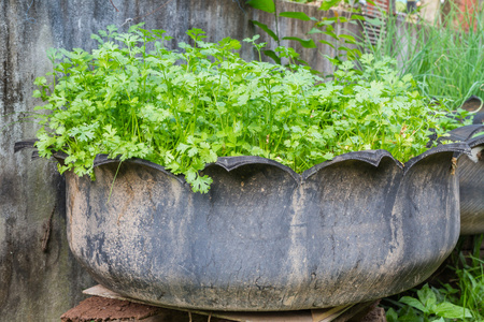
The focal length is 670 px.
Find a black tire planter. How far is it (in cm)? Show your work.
Location: (266, 231)
Opposite edges: (69, 237), (456, 221)
Size in pixels = √((456 - 69)² + (237 - 221)²) = 387 px
True size ≈ 58.6 cm
Depth = focal length × true size / size in pixels = 670 × 58.6 / 387 = 101.5 cm
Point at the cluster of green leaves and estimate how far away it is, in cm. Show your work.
Location: (218, 106)
Opposite edges: (34, 93), (441, 113)
Size in pixels = √((441 - 34)² + (113 - 93)²) = 407 px
True size ≈ 66.0 cm
Depth = focal length × true size / size in pixels = 670 × 66.0 / 407 = 108.6 cm
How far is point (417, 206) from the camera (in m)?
1.06
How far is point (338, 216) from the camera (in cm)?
100.3
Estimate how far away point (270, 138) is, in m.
1.07
